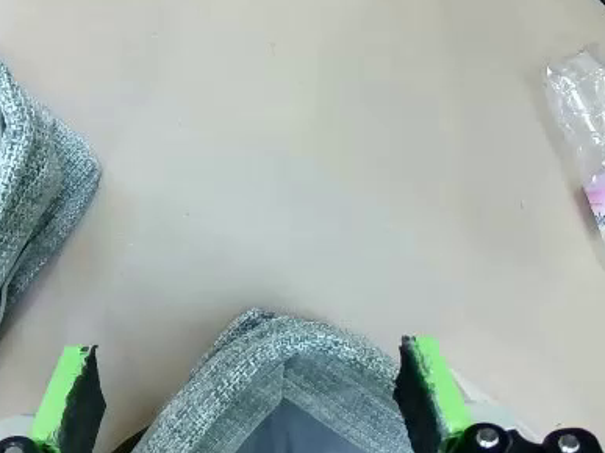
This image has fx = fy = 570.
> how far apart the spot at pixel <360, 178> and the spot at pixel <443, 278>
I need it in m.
0.070 m
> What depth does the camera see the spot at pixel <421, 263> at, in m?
0.293 m
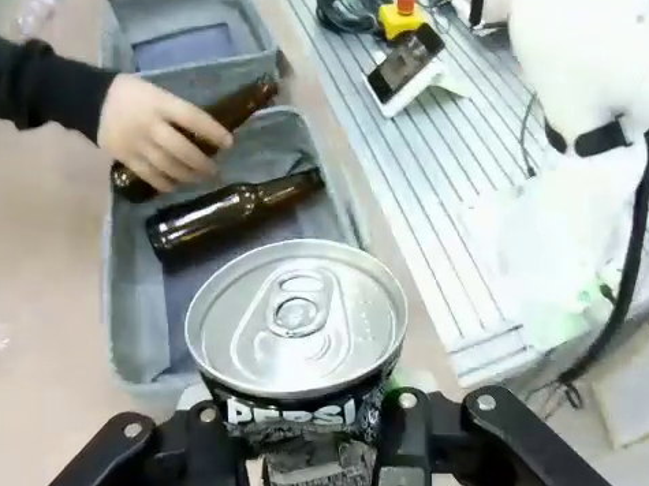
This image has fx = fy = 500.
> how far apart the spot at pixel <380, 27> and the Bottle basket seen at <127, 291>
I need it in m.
0.738 m
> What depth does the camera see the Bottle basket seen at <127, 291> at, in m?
0.441 m
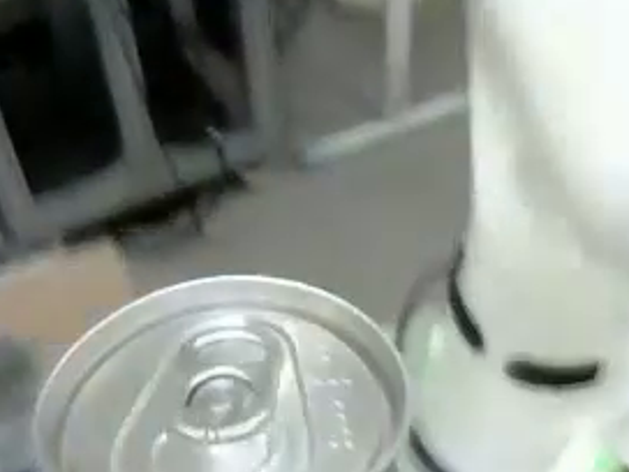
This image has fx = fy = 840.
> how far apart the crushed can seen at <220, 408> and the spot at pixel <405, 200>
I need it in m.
1.752 m
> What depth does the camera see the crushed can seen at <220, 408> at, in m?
0.116 m
